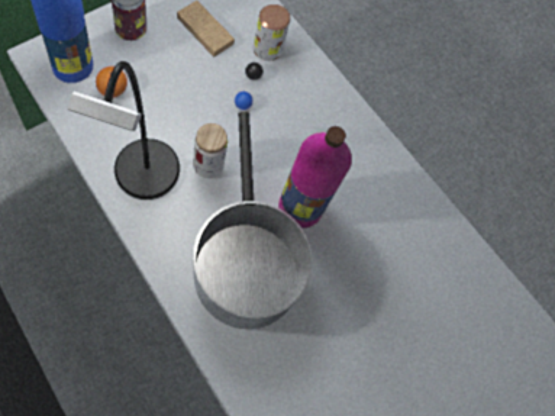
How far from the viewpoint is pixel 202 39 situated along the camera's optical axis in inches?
53.53

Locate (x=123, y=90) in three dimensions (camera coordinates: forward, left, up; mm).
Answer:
(1280, 313, 237)

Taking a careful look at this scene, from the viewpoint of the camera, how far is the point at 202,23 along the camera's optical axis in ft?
4.495

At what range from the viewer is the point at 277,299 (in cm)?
120.5

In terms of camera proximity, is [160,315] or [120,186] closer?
[120,186]

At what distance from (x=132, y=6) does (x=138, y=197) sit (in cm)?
38.8

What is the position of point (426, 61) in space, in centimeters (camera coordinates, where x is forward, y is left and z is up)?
(229.6, -52.6, 51.7)

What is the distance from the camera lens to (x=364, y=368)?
46.86 inches

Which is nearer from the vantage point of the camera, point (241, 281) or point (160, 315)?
point (241, 281)

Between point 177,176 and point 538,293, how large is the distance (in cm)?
128.5

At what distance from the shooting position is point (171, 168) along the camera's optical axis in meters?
1.247

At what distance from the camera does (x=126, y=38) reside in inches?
52.82

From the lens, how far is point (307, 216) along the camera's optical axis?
1.203 meters

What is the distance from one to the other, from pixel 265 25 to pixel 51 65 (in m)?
0.449

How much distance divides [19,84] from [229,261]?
95.0cm

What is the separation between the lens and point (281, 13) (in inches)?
50.77

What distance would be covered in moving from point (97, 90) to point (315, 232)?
0.519m

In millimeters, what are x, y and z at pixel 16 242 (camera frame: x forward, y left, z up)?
(1859, 762, -104)

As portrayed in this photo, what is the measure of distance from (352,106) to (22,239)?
1.075 metres

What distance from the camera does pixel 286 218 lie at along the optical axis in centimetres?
115.5
